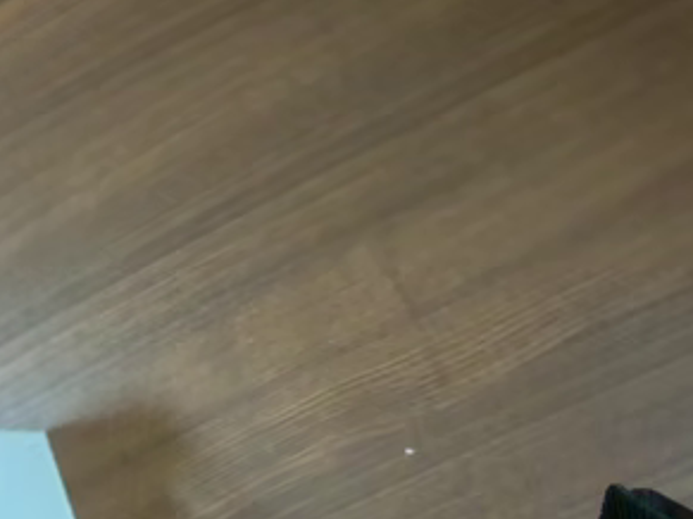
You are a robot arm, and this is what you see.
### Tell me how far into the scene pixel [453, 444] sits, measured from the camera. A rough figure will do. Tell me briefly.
The range from the camera to pixel [453, 444] is 411 millimeters.

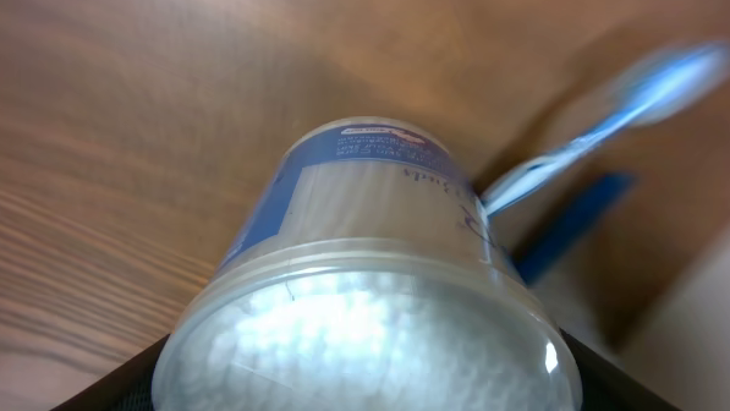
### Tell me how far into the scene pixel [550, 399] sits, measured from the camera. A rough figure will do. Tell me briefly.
The range from the camera to pixel [550, 399] is 73 millimeters.

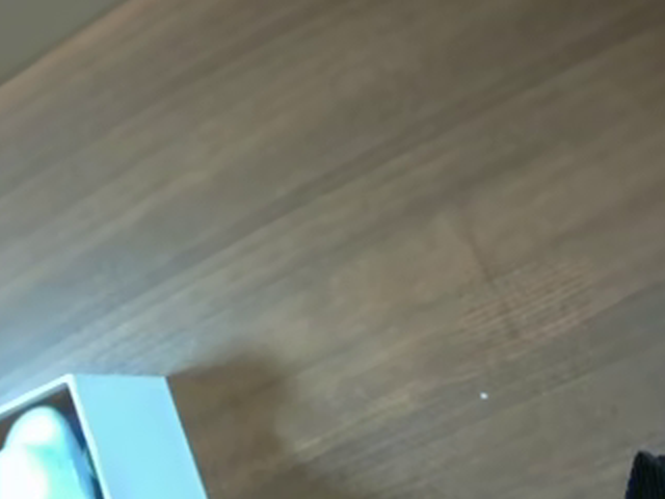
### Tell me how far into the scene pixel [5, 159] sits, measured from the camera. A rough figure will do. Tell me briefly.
The range from the camera to pixel [5, 159] is 540 millimeters.

